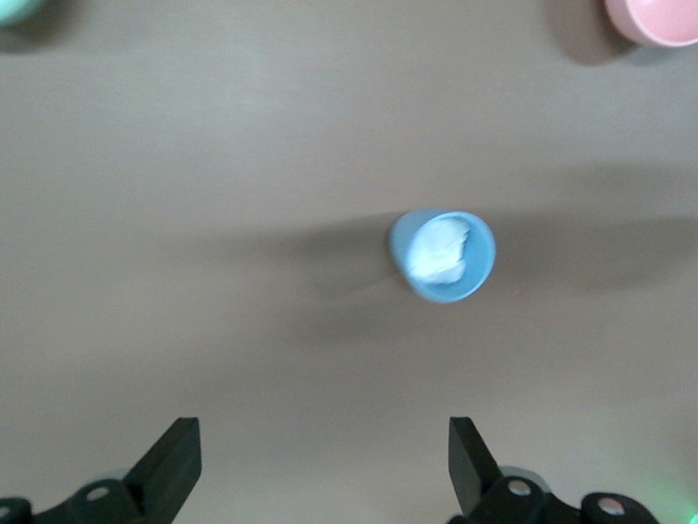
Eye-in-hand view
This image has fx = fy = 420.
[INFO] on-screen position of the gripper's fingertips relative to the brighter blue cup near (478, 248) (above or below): Below.
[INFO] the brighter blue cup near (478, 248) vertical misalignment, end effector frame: Up 58 millimeters.
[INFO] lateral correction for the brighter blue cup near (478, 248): Right.
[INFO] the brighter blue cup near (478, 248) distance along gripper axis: 249 millimeters.
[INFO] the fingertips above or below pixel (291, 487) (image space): Above.
